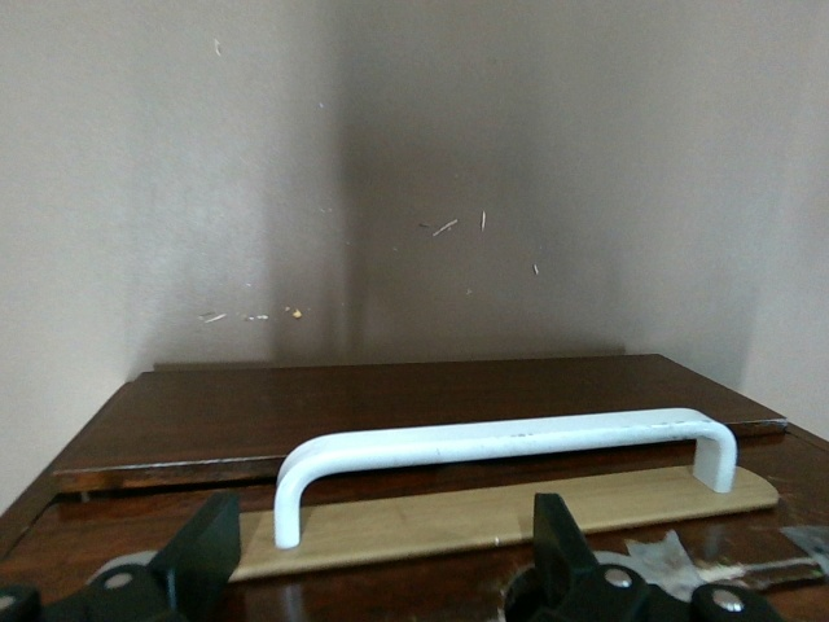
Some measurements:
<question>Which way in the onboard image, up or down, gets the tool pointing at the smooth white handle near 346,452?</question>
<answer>Up</answer>
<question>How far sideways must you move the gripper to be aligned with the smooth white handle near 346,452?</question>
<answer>Left: 1.2 cm</answer>
